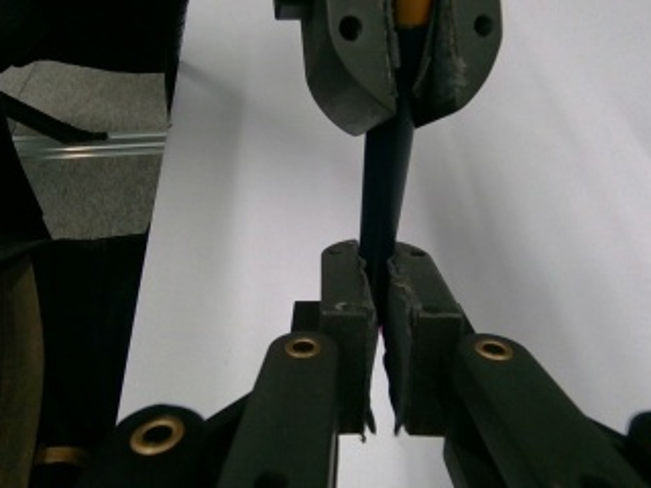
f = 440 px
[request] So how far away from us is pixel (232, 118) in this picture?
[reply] 0.288 meters
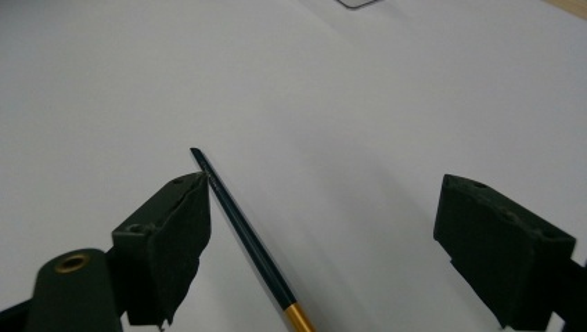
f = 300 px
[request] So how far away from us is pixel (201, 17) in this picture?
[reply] 0.277 meters
